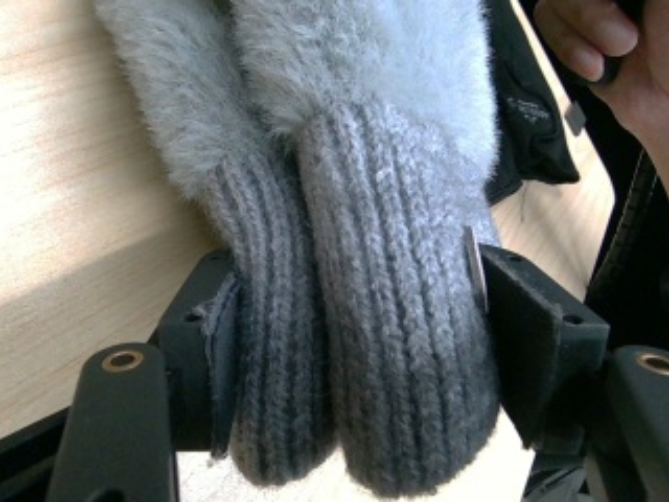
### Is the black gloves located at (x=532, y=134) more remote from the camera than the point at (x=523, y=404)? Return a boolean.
True

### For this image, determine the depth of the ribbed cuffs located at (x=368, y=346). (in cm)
~7.7 cm.

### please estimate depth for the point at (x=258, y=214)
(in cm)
~8.6 cm.

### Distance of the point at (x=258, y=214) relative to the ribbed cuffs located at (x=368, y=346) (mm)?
~32 mm.

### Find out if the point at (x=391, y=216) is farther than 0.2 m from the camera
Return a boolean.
False

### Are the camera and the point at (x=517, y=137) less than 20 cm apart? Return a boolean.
False

